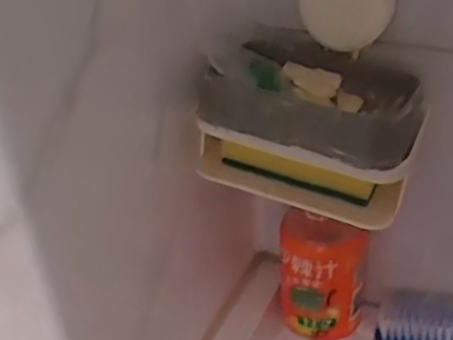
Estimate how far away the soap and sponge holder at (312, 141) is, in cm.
42.7
